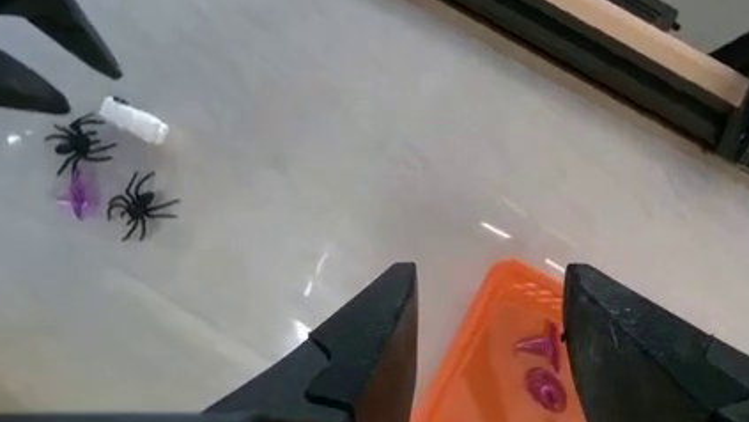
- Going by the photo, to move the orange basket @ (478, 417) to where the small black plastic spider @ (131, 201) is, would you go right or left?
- left
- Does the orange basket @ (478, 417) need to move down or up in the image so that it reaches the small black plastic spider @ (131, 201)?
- up
